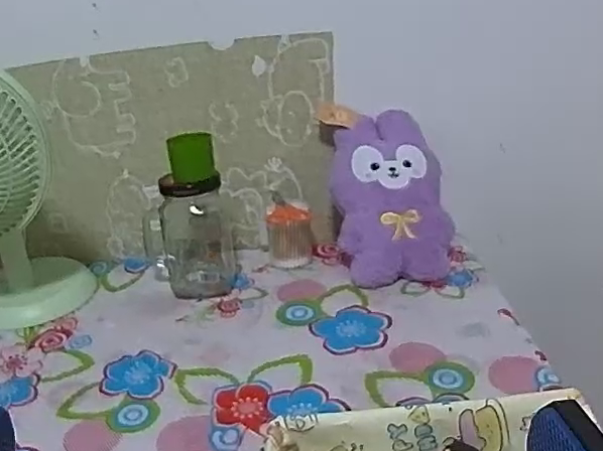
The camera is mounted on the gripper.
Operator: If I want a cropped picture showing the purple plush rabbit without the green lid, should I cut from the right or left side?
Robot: left
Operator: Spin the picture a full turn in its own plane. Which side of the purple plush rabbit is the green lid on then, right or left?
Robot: left
